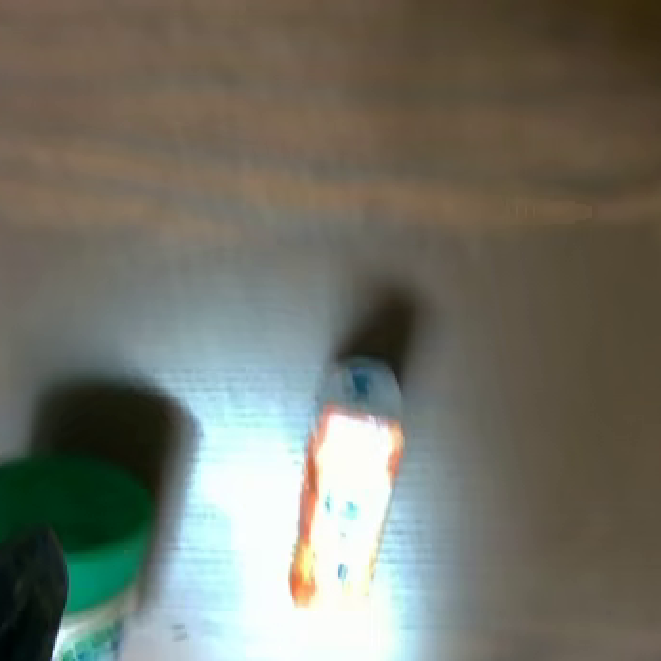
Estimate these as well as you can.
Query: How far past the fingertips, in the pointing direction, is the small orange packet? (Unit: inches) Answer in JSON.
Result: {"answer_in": 3.3}
